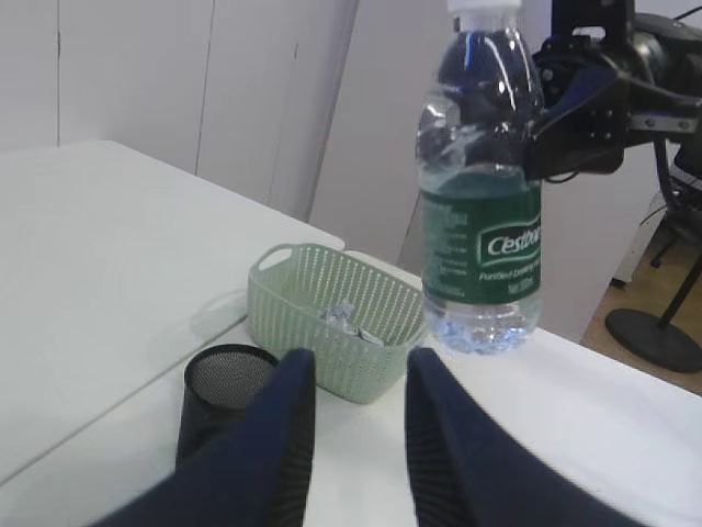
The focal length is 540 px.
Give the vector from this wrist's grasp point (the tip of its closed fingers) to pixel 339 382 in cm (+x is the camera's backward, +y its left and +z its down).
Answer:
(-48.5, 1.7, 12.0)

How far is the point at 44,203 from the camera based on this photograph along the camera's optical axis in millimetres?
864

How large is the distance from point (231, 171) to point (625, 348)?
2146mm

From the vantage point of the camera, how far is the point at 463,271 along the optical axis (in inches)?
10.22

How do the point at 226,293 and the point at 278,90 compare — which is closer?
the point at 226,293

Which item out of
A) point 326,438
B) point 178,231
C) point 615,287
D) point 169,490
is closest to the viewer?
point 169,490

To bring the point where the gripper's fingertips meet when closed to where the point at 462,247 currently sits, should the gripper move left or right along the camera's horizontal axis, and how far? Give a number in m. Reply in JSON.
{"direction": "right", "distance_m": 0.050}

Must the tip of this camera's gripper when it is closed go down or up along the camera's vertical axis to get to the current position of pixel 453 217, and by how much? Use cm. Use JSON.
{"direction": "up", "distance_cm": 4.5}

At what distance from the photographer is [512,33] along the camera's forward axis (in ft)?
0.82

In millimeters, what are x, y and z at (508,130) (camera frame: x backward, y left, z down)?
(-243, -70, -52)

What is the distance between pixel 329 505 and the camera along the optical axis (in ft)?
1.60

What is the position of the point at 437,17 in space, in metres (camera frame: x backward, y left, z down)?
(-1.841, -0.286, -0.778)

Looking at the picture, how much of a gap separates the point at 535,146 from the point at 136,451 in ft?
1.42

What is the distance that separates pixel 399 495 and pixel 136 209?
2.151ft

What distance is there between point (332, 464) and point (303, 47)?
1366mm

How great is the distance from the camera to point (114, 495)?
44.4 centimetres

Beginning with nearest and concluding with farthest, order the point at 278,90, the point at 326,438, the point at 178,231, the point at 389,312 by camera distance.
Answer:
the point at 326,438, the point at 389,312, the point at 178,231, the point at 278,90

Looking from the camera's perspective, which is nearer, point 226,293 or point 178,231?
point 226,293

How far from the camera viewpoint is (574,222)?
190.4cm

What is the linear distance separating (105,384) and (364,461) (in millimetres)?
274

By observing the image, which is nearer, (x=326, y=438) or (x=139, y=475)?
(x=139, y=475)

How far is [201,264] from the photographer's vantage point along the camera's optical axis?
0.82 metres

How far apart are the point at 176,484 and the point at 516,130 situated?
21.4cm

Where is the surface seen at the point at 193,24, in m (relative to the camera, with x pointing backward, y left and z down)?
(-1.208, 0.353, -0.493)

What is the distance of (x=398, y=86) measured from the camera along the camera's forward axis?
1.94m

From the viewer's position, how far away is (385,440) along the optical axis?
22.82 inches

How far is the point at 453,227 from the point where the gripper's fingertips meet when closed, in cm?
14.8
